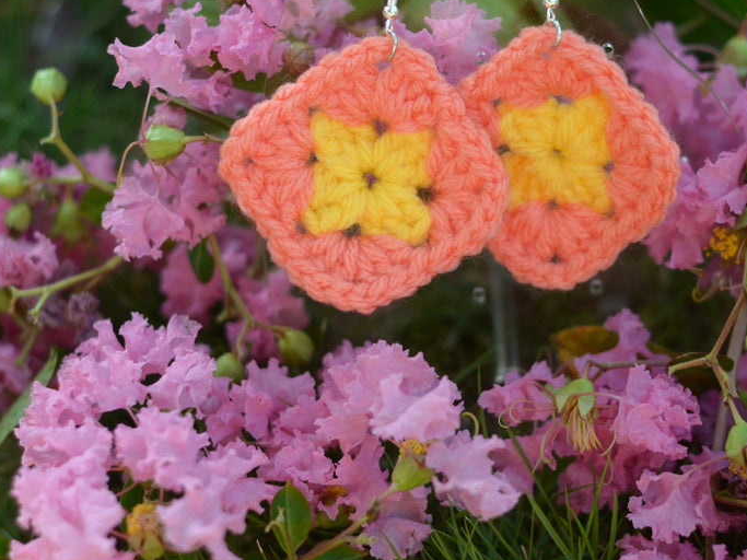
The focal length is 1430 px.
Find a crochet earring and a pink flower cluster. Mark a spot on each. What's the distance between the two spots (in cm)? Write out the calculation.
Crochet earring: pixel (366, 173), depth ≈ 22.8 cm
Pink flower cluster: pixel (219, 471), depth ≈ 21.4 cm
Gap in the image plane ≈ 5.0 cm
Depth gap = 22.8 - 21.4 = 1.4 cm
Distance = sqrt(gap in the image plane^2 + depth gap^2) = sqrt(5.0^2 + 1.4^2) = 5.2 cm
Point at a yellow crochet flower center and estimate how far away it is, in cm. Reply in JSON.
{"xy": [370, 181], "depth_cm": 22.8}
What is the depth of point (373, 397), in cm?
22.4
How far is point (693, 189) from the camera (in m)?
0.24
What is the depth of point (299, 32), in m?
0.24
